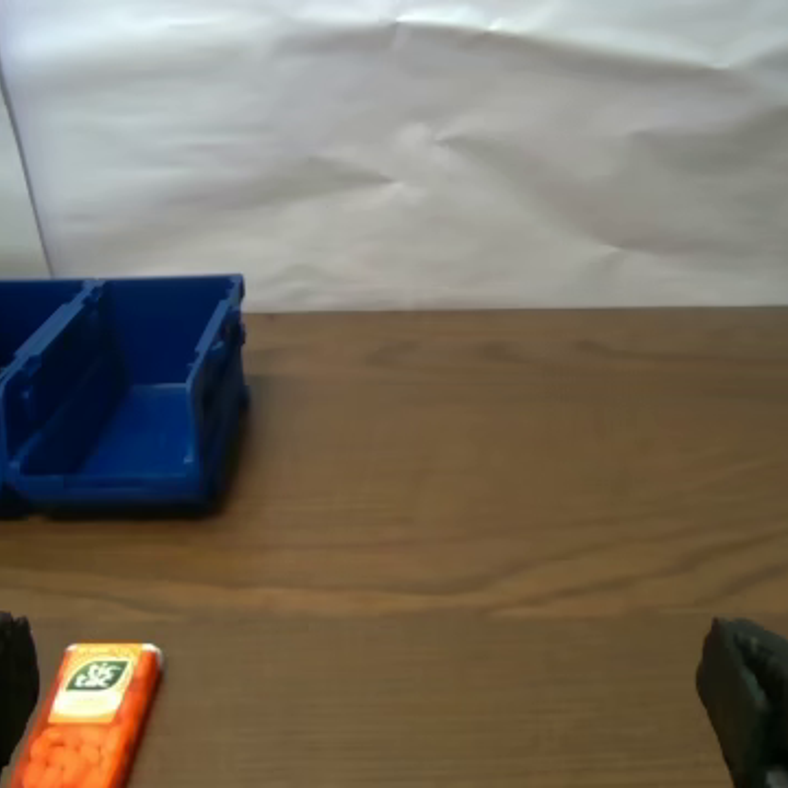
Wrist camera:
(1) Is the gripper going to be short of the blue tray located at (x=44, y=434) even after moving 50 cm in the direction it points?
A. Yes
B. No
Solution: B
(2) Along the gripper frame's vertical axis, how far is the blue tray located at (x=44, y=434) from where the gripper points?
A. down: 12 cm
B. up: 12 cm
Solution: A
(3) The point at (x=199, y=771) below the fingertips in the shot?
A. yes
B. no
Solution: A
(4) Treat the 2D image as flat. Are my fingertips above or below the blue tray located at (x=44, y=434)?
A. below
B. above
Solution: A
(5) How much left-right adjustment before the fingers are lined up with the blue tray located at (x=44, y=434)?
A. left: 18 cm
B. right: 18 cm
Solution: A
